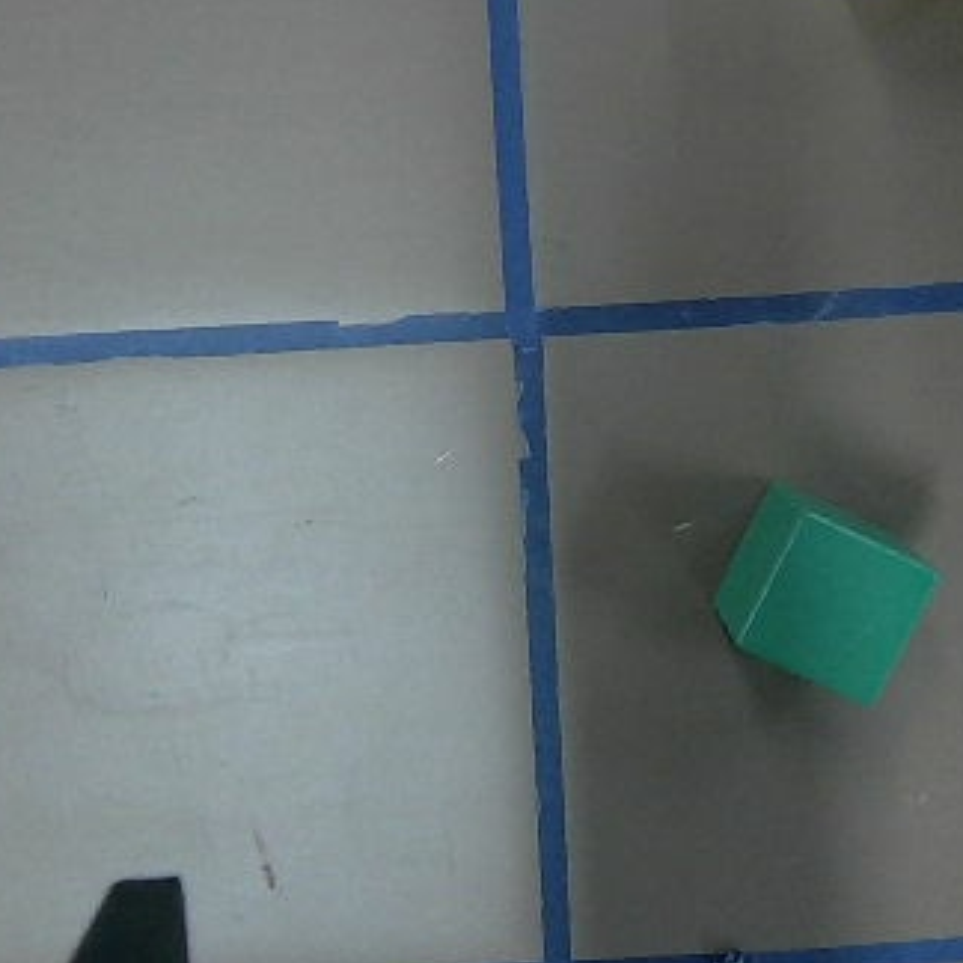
required lateral move for the green cube = right
the green cube observed depth (centimetres) = 43.4
